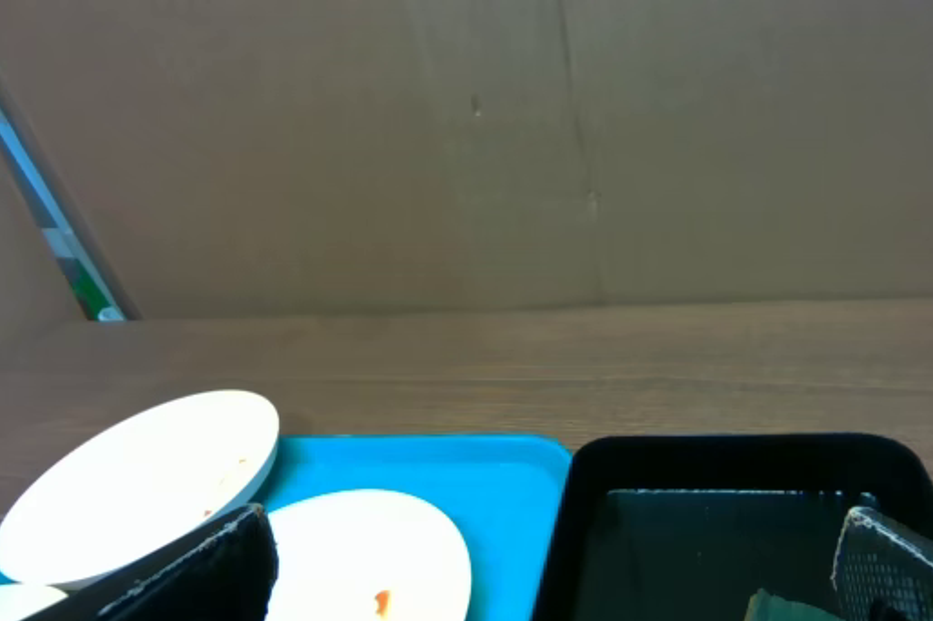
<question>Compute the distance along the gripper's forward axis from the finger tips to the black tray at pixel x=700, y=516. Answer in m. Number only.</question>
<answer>0.195</answer>
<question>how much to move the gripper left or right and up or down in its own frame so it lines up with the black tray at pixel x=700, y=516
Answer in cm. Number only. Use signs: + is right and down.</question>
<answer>(8.5, 17.5)</answer>
